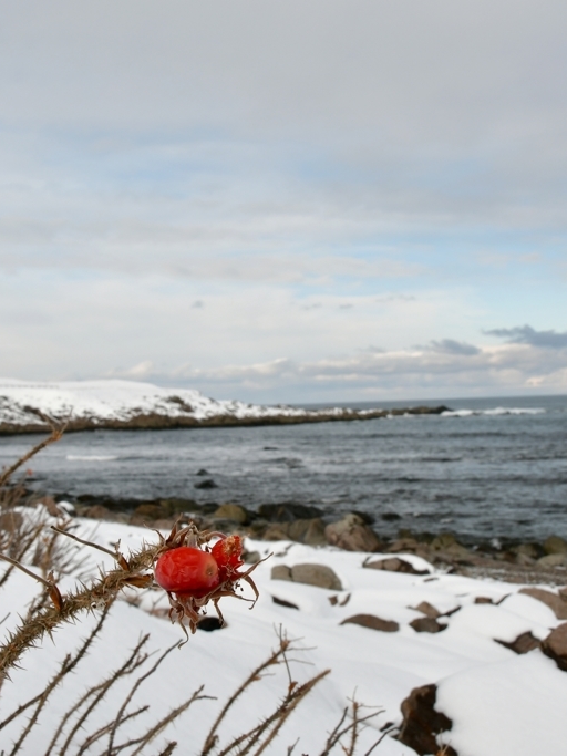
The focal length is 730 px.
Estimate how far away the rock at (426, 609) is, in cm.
587.1
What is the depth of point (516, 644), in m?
4.766
